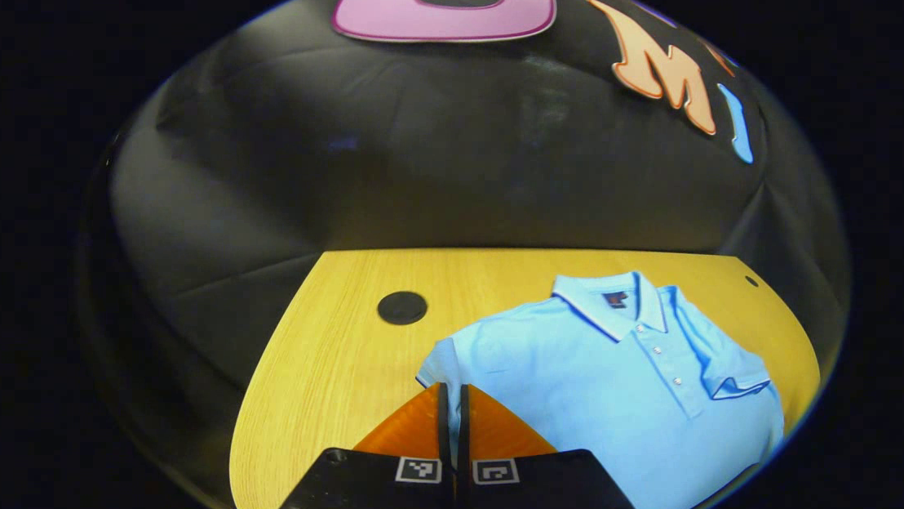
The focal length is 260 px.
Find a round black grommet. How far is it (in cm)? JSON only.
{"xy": [402, 308], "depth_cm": 26.5}
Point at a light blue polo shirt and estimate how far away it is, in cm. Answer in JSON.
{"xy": [613, 377], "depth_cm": 19.6}
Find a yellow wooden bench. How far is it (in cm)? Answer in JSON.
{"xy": [320, 368], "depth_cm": 20.0}
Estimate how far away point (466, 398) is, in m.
0.121
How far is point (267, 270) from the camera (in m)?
0.297
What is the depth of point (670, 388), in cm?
17.3
